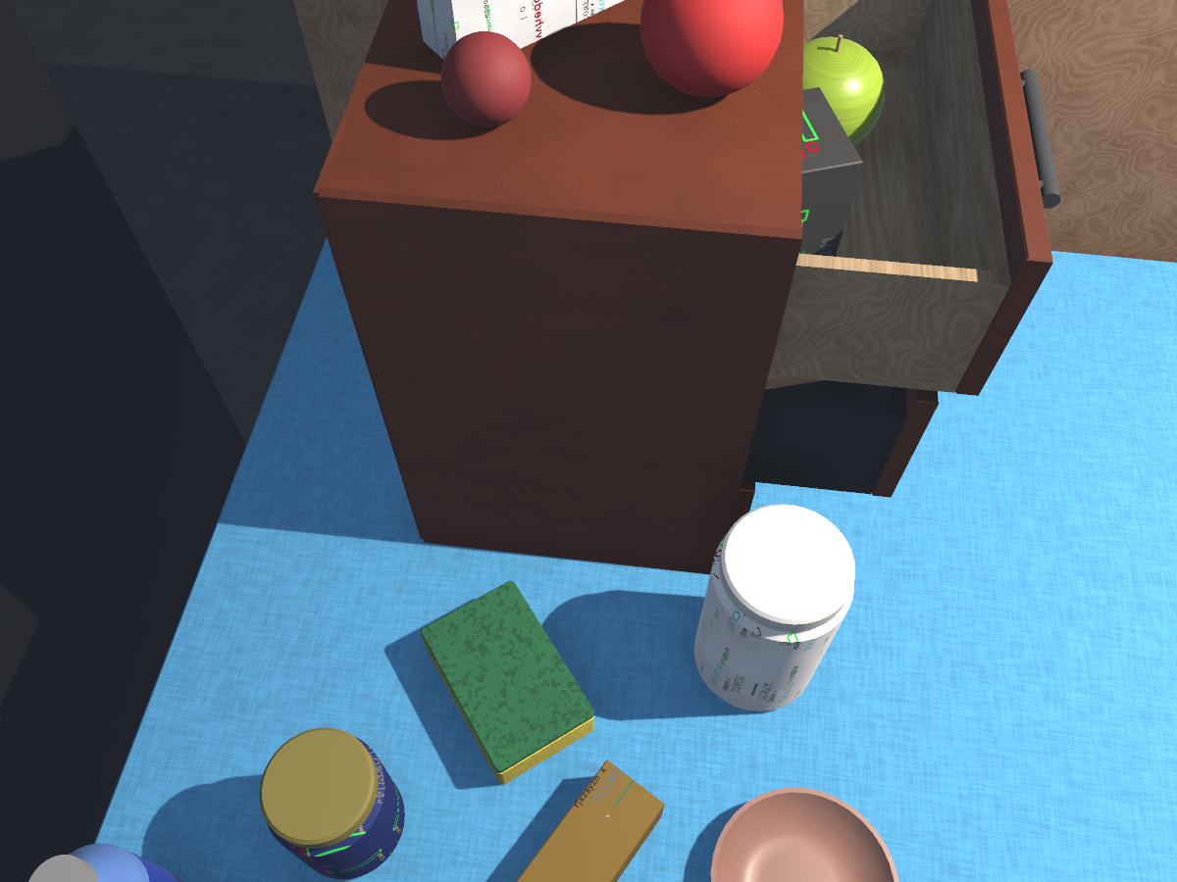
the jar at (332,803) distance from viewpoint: 0.552 m
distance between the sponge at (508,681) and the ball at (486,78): 0.383 m
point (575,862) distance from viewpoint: 0.593 m
